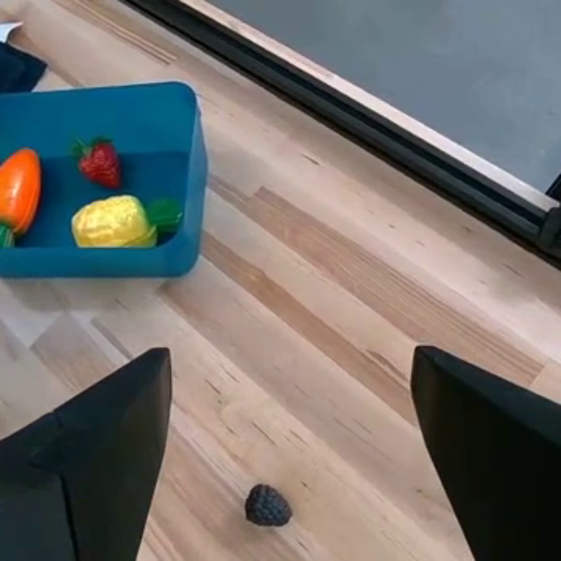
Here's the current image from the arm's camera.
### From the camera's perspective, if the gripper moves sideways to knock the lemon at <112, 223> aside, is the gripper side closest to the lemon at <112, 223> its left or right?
left

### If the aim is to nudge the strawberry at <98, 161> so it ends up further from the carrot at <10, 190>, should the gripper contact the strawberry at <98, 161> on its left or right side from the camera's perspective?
left

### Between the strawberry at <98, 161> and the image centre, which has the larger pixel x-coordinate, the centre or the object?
the centre

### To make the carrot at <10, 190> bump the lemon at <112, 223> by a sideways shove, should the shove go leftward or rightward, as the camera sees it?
rightward

